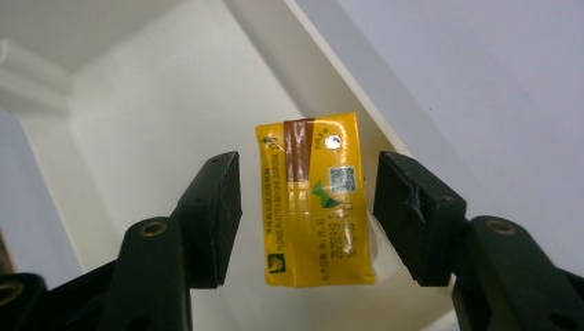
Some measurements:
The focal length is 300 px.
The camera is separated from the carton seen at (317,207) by 4 in.
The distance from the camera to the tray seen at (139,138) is 10 in.
